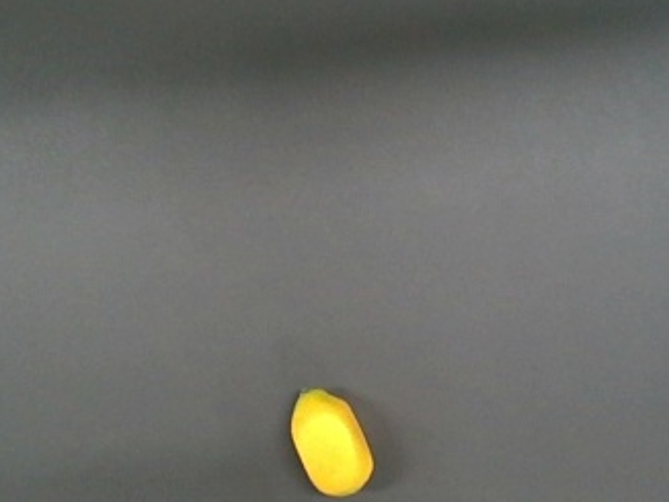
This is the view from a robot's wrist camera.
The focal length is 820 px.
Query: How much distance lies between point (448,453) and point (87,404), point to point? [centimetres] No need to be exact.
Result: I'd say 27 cm.
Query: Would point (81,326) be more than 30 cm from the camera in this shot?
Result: yep
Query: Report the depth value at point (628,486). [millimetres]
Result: Roughly 571 mm from the viewpoint.
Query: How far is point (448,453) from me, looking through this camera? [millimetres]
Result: Its depth is about 582 mm.
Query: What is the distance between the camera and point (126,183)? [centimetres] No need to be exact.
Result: Somewhere near 59 cm.
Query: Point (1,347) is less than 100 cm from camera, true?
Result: yep
